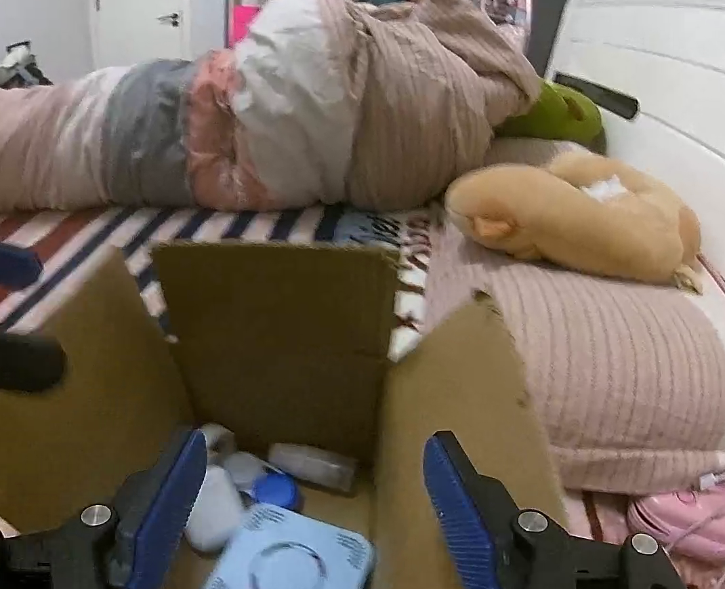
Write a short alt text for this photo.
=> A gripper with two blue-padded fingers reaches over an open box of small items on a bed with bundled bedding behind it.
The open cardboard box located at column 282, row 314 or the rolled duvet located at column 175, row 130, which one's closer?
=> The open cardboard box, by the look of it.
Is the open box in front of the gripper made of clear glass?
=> No, the open box is made of brown cardboard.
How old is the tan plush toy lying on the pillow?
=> The photo can't show how old the plush toy is.
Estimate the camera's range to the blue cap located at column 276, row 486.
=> The depth is 0.252 meters.
